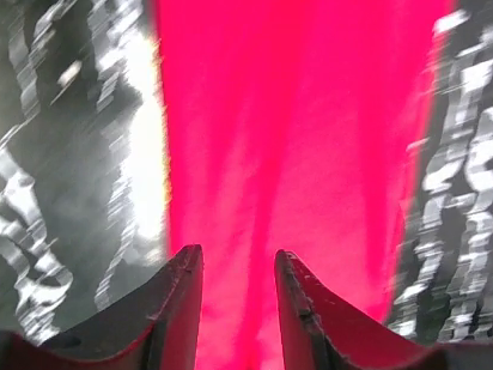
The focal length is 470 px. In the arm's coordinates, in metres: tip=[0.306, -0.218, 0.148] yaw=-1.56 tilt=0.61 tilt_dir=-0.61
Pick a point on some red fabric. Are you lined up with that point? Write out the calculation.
Red fabric: at (297, 13)
Where the gripper would land, going straight down: (151, 152)
Offset right in the picture ≈ 0.080 m
Offset up in the picture ≈ 0.074 m
Picture right, in the arm's axes = (cos(yaw), sin(yaw)) = (cos(-1.56), sin(-1.56)) = (0.011, -1.000)
Picture up, in the arm's axes = (-sin(yaw), cos(yaw)) = (1.000, 0.011)
Move = offset right · picture right + offset up · picture up = 0.080 · (0.011, -1.000) + 0.074 · (1.000, 0.011) = (0.075, -0.079) m
Goal = tip + move = (0.306, -0.218) + (0.075, -0.079) = (0.381, -0.297) m
Length of the move = √(0.075² + (-0.079)²) = 0.109 m
Lined up (within 0.02 m)? 0.109 ≥ 0.02, so no
